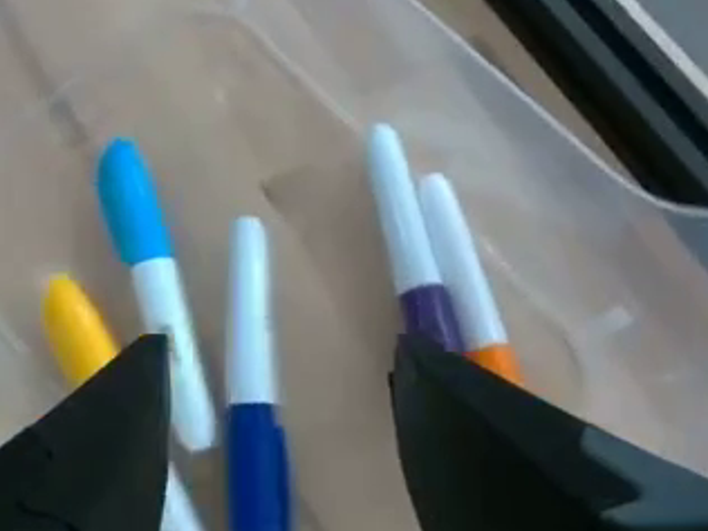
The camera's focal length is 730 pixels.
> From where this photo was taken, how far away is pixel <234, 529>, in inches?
roughly 7.1 inches
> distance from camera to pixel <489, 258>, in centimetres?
roughly 22.2 centimetres
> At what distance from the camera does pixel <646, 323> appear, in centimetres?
roughly 21.9 centimetres
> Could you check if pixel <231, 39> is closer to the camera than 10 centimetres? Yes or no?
no
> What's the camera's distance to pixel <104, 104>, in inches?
roughly 8.6 inches
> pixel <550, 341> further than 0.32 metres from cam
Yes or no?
no
